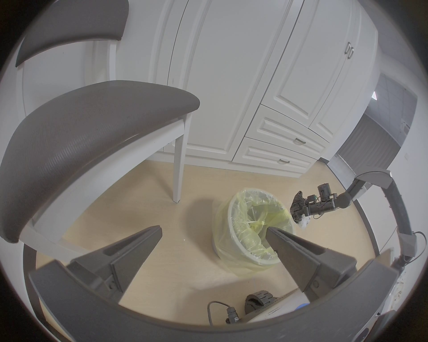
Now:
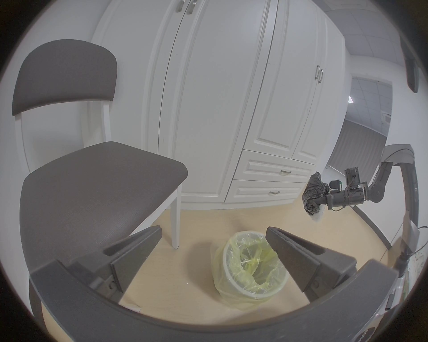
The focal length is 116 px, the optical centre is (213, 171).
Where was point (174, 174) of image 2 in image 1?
[181, 101]
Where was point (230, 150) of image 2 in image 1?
[246, 102]
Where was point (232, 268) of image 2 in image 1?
[237, 225]
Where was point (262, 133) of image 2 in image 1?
[283, 91]
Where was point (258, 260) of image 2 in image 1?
[263, 222]
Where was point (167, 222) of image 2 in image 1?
[168, 175]
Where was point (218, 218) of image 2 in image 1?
[223, 177]
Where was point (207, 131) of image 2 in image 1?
[223, 76]
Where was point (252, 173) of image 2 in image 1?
[265, 134]
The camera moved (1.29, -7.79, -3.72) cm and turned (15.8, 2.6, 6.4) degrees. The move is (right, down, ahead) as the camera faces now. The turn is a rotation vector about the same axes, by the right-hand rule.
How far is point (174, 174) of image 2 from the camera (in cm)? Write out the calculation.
Same point in image 1: (181, 101)
Lens distortion: too large to triangulate
Depth by eye: about 25.1 cm
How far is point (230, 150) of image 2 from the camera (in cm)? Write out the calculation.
Same point in image 1: (246, 102)
Lens distortion: too large to triangulate
Depth by eye: about 56.1 cm
